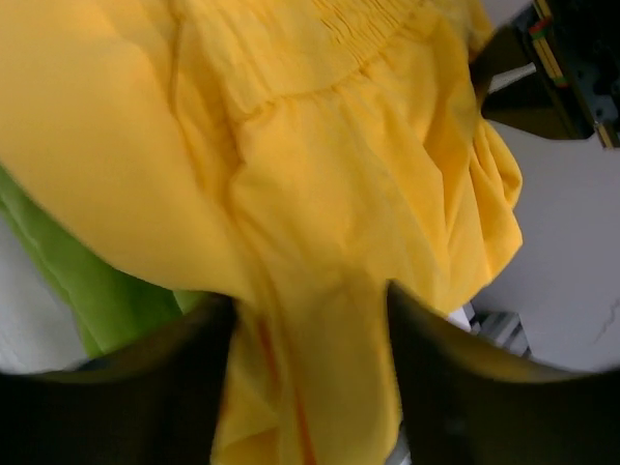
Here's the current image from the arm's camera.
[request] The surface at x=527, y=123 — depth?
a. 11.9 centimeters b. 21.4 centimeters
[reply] b
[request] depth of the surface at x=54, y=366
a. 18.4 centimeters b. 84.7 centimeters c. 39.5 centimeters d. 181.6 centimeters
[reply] a
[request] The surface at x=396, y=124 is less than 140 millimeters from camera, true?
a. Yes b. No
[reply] b
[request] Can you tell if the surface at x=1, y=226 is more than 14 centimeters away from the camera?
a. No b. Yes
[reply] b
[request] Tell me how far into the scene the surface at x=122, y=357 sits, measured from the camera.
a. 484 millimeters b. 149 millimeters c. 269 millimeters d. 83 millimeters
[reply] d
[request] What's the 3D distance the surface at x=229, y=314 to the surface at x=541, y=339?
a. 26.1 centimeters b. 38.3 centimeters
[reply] b
